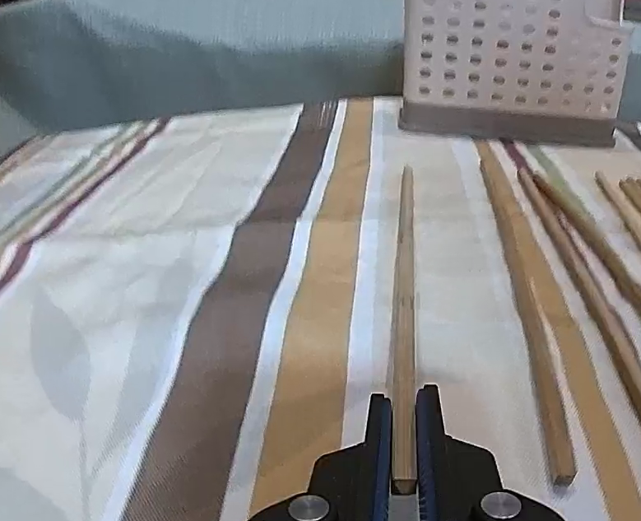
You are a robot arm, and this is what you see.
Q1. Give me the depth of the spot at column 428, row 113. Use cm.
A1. 37.8

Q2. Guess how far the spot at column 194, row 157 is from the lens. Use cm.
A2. 36.0

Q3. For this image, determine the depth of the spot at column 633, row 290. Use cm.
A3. 19.2

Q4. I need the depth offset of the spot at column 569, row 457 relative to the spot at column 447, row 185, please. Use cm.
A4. -16.7

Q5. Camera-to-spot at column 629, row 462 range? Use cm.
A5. 12.4

